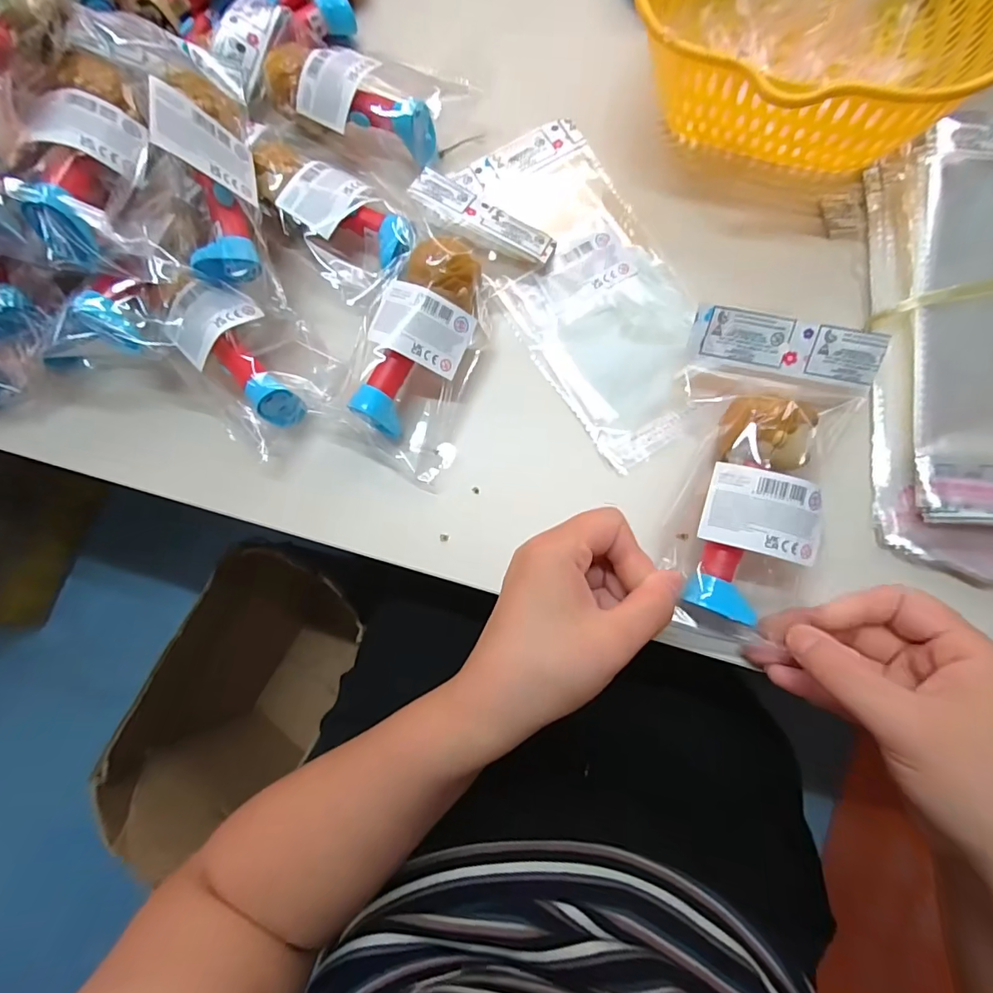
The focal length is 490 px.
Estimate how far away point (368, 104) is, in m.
0.32
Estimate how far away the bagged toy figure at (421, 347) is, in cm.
29.4
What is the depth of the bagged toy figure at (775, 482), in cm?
26.2
